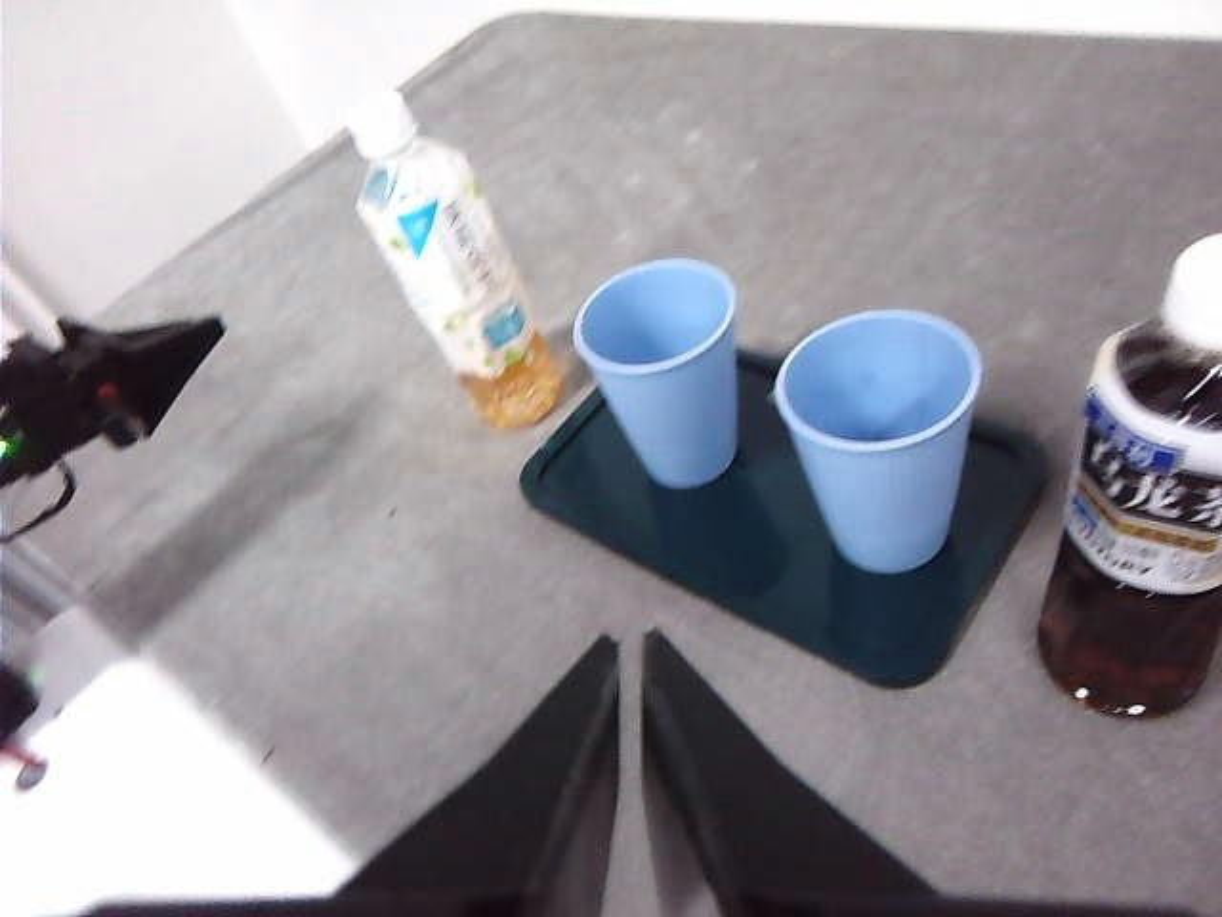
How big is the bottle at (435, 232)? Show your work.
Physical size ≈ 21.2 cm
Opposite edges: (368, 98), (530, 423)
Size in the image = √((530 - 368)² + (423 - 98)²) = 363 px
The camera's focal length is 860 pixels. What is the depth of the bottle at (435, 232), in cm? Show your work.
Distance = focal length × physical size / size in the image = 860 × 21.2 / 363 = 50.2 cm
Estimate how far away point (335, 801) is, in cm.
42.5
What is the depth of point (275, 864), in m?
0.412
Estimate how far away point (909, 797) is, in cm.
36.0
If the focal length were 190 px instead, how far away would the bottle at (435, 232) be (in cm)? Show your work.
Distance = focal length × physical size / size in the image = 190 × 21.2 / 363 = 11.1 cm
